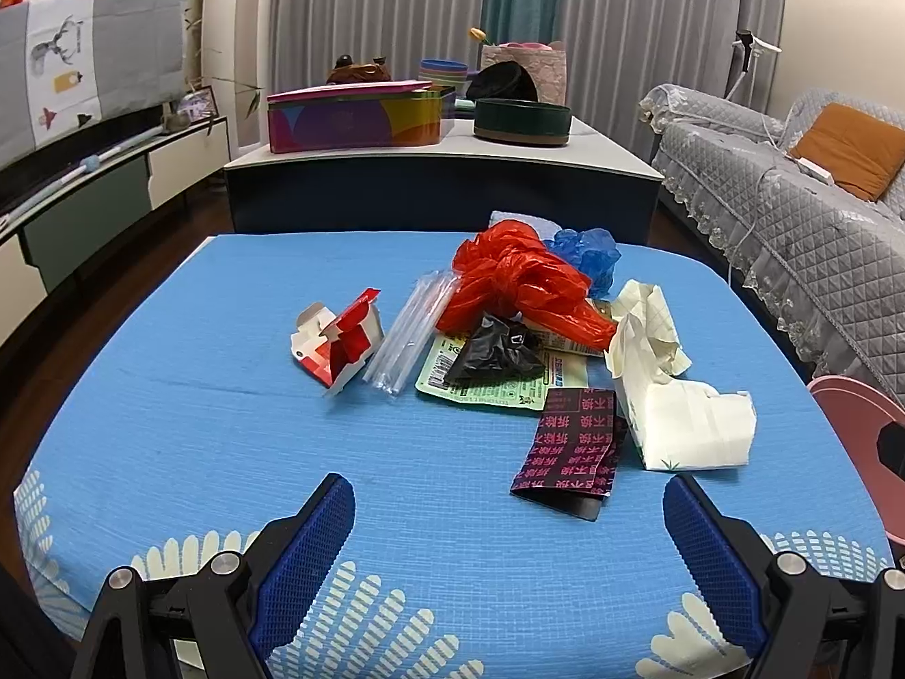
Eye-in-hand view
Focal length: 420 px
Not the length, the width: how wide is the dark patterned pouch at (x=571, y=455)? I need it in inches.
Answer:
2.1 in
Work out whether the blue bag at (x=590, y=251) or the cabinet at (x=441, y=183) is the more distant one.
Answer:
the cabinet
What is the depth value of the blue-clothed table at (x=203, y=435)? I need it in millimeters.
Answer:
229 mm
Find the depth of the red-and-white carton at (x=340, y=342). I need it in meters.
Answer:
0.244 m
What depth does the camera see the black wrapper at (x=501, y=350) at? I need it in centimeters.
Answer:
29.1 cm
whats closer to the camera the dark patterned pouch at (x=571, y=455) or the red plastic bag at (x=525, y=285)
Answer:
the dark patterned pouch
